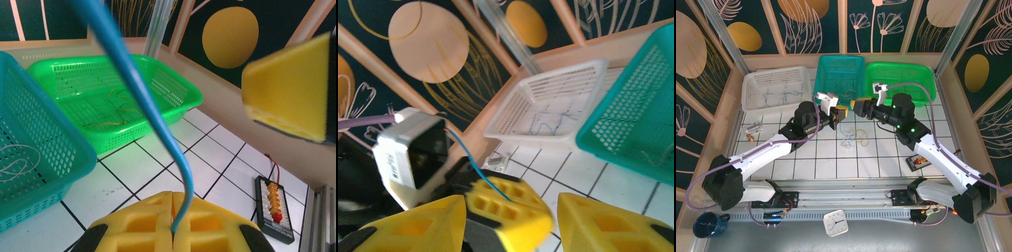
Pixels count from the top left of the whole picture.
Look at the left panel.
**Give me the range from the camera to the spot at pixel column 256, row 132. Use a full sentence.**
By my estimate, the spot at pixel column 256, row 132 is 67.6cm from the camera.

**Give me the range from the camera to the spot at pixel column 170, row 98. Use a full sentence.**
The z-distance from the camera to the spot at pixel column 170, row 98 is 63.3cm.

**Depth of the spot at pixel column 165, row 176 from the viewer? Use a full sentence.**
The camera is separated from the spot at pixel column 165, row 176 by 43.9cm.

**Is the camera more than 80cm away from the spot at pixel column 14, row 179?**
no

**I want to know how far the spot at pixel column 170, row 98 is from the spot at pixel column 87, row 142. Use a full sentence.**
The straight-line distance between the spot at pixel column 170, row 98 and the spot at pixel column 87, row 142 is 37.1cm.

